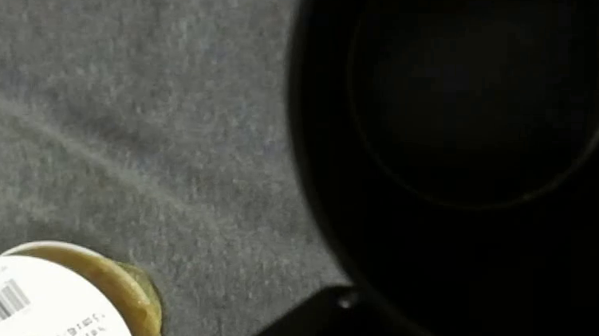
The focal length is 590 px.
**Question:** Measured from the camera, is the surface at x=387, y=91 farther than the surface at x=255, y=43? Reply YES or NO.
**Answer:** NO

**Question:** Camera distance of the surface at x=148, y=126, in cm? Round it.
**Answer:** 27 cm

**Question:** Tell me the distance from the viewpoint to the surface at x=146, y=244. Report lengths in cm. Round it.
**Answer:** 28 cm

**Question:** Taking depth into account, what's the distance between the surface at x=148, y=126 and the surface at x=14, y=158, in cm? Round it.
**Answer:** 7 cm

